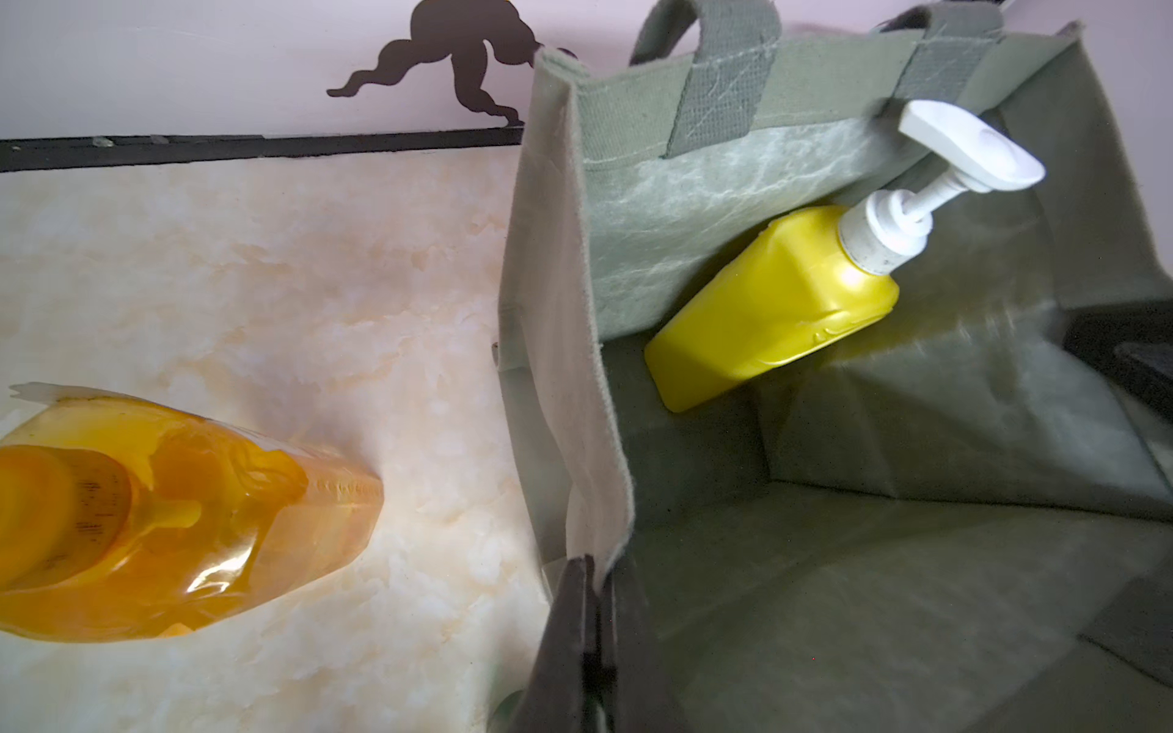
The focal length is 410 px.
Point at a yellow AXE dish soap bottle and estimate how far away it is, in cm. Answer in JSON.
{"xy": [808, 286], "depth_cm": 21.2}
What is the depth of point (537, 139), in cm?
11.8
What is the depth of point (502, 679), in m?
0.30
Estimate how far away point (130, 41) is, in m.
0.31
